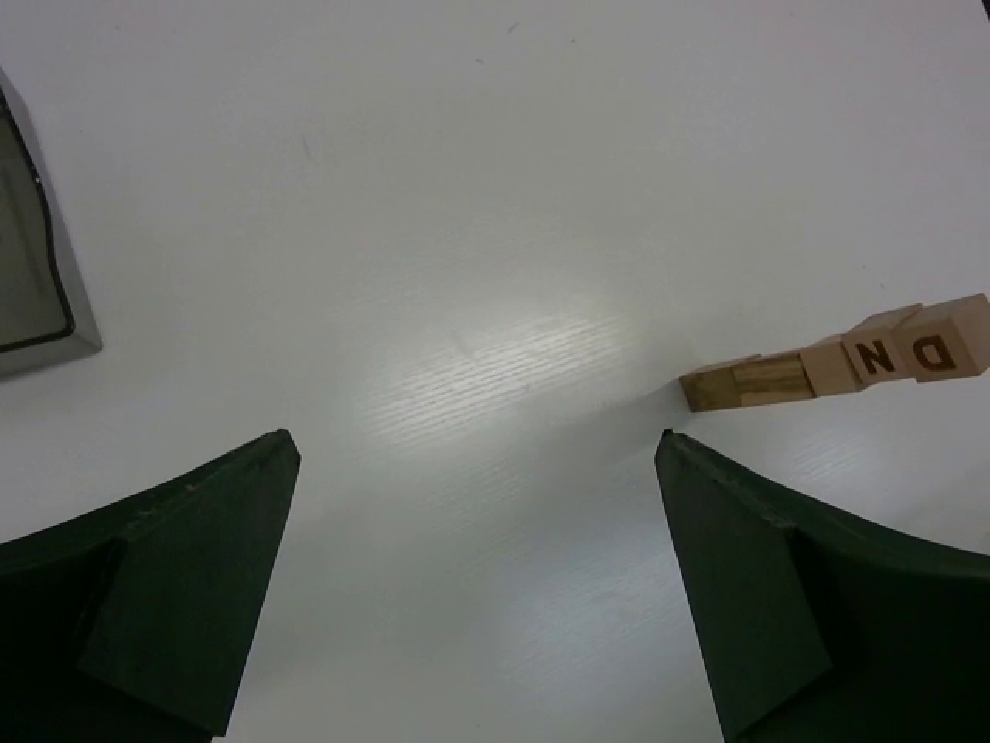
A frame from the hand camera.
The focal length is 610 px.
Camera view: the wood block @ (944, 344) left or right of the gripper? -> I'd say right.
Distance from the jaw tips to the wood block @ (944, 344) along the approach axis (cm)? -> It's 10.6 cm.
